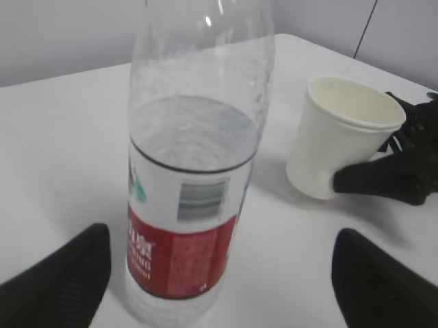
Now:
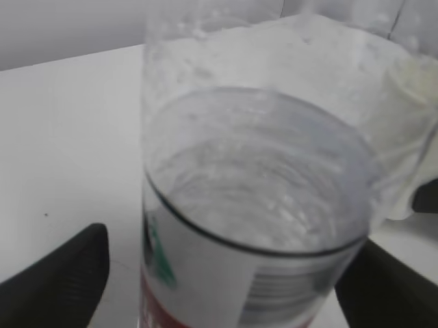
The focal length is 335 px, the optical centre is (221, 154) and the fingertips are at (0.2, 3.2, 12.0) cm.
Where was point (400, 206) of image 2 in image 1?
[323, 187]
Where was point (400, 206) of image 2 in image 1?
[323, 187]
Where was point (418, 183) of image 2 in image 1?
[334, 170]
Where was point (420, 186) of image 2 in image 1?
[336, 173]
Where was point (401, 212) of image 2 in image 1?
[325, 193]
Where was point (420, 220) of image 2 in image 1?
[343, 201]
